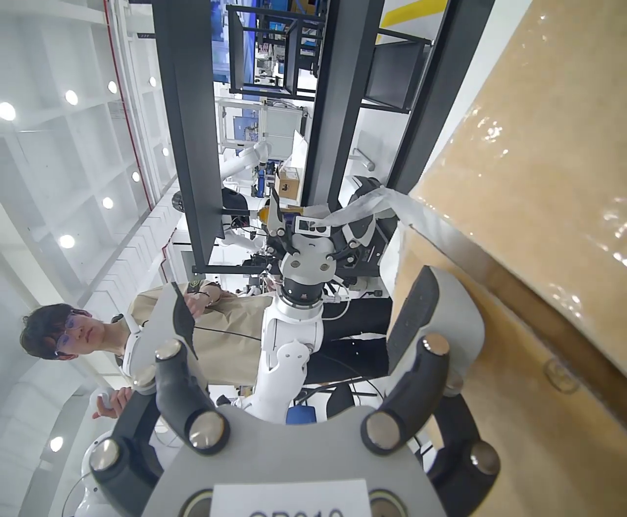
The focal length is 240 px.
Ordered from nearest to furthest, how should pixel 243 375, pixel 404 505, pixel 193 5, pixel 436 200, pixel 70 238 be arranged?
1. pixel 404 505
2. pixel 436 200
3. pixel 193 5
4. pixel 243 375
5. pixel 70 238

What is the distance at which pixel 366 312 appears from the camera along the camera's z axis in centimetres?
89.5

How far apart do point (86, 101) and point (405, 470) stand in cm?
579.9

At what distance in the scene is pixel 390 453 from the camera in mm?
53

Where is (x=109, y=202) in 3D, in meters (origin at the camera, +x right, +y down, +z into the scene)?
(-3.746, -1.040, 4.386)

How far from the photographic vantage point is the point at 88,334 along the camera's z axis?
29.54 inches

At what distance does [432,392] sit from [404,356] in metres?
0.016

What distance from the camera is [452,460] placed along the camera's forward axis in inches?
2.54

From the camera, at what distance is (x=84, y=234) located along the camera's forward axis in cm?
390.8

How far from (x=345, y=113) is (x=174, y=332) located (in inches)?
19.37

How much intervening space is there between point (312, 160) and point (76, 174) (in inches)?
195.46

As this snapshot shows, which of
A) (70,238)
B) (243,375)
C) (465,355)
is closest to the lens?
(465,355)

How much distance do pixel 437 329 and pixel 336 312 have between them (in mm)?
824

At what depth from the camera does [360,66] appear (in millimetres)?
397

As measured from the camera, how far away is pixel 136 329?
2.597 feet

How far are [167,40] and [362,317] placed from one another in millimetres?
898

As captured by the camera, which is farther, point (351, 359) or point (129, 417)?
point (351, 359)

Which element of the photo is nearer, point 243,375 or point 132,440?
point 132,440

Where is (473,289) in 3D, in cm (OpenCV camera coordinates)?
(6.7, 1.3, 9.2)

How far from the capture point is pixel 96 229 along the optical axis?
4.163 metres

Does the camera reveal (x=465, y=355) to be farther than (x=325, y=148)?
No

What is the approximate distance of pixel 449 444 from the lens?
2.76 inches

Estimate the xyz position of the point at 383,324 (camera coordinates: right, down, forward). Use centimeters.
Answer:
(29.8, 26.6, 91.3)
